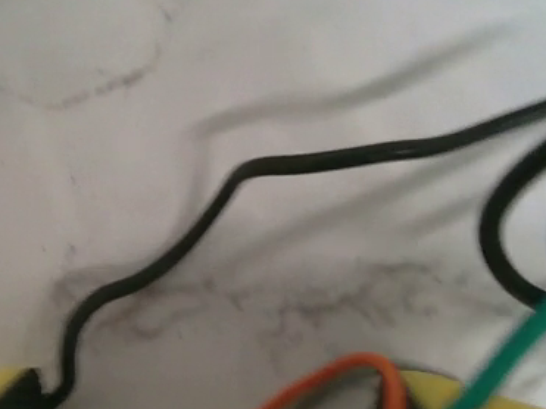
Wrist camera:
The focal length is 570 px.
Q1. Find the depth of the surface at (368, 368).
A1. That's 0.100 m.

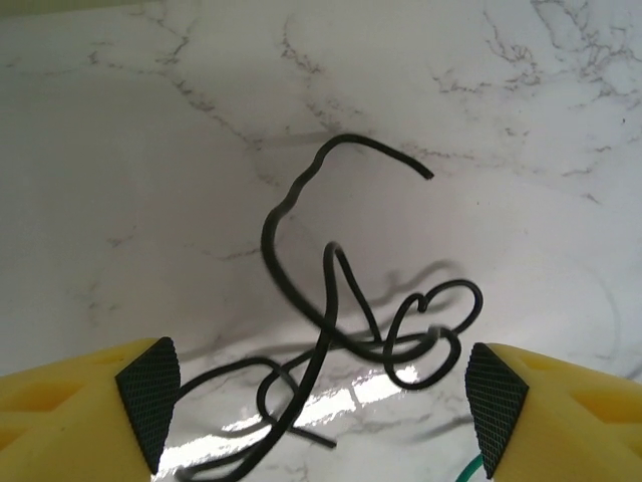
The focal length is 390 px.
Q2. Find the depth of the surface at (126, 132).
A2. That's 0.111 m.

